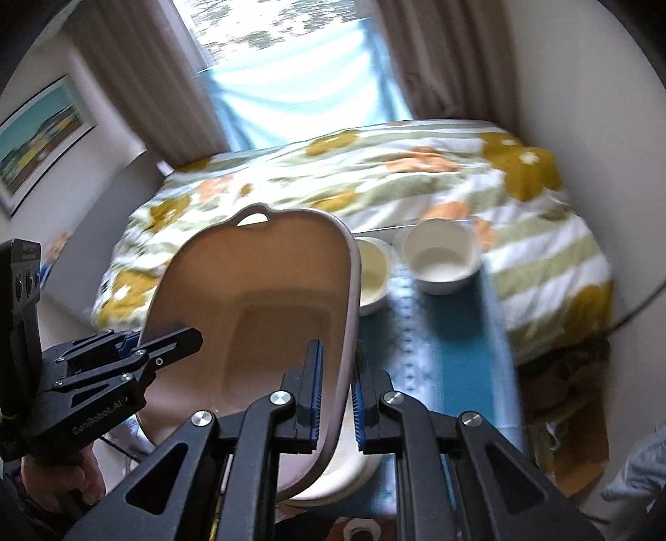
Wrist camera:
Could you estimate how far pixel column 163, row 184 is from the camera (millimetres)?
1252 millimetres.
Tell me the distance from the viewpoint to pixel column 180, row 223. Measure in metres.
1.003 metres.
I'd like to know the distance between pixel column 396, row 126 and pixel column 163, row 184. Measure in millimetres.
1383 millimetres.
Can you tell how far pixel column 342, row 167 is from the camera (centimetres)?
92.3 centimetres.
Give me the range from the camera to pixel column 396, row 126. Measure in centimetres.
98.5 centimetres.
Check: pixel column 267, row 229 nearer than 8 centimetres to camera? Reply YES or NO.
NO.
